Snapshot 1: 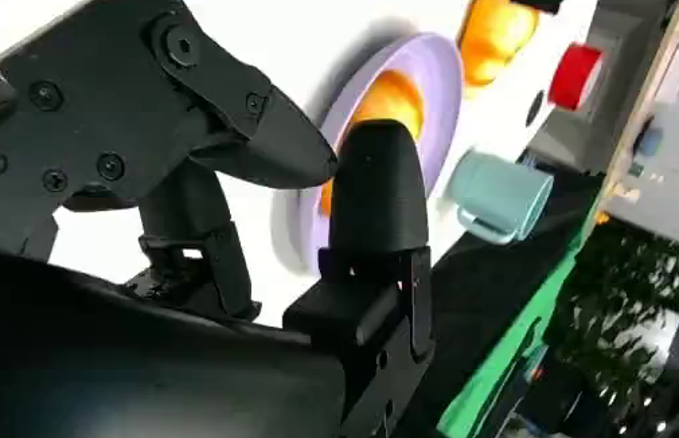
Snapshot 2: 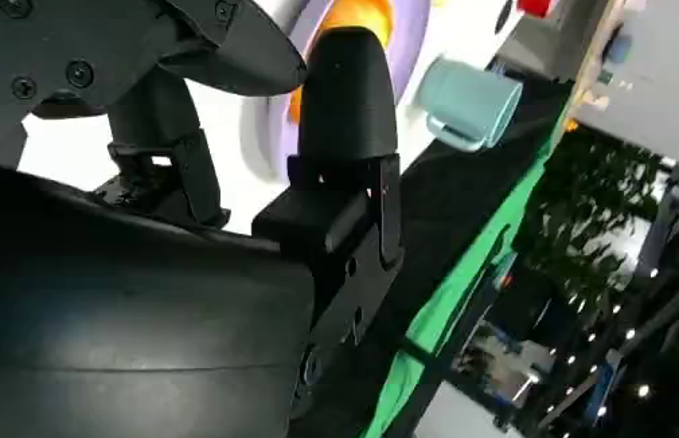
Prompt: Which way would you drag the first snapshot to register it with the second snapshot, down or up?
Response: Up.

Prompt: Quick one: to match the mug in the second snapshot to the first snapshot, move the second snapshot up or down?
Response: Down.

